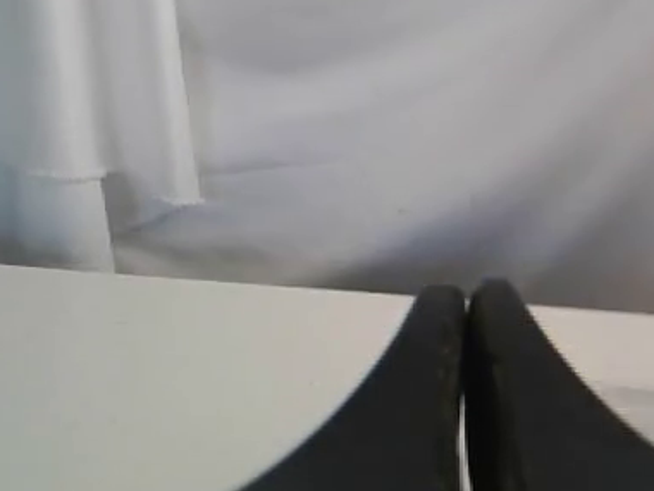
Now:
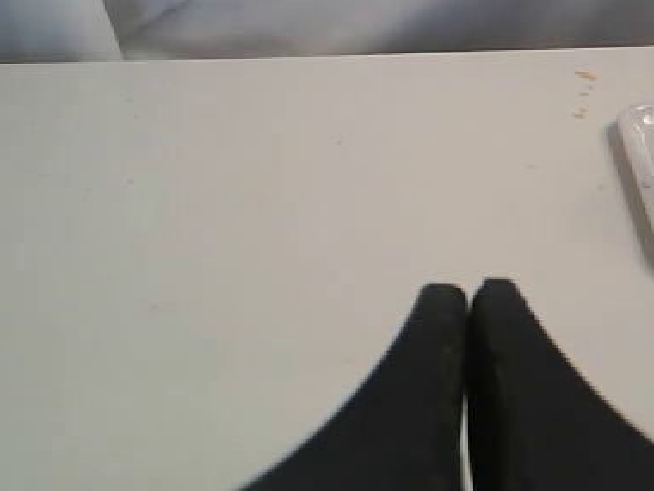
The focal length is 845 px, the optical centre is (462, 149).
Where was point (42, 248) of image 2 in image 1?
[27, 490]
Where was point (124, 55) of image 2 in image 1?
[117, 260]
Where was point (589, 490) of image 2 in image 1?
on the gripper
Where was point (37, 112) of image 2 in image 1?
[32, 327]
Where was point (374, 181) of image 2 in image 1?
hidden
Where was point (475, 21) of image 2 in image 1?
[445, 257]
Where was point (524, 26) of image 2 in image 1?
[488, 266]
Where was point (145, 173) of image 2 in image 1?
[129, 410]
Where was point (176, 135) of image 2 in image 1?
[161, 368]
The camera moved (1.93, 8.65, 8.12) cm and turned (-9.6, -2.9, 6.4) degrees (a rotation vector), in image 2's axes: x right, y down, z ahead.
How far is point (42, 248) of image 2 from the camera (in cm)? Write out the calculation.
Match in image 1: (27, 490)
Lens distortion: too large to triangulate
Depth by eye ≈ 47.8 cm
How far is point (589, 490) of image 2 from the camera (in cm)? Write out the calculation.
Match in image 1: it moves with the camera, so can't triangulate
Depth by eye ≈ 7.0 cm
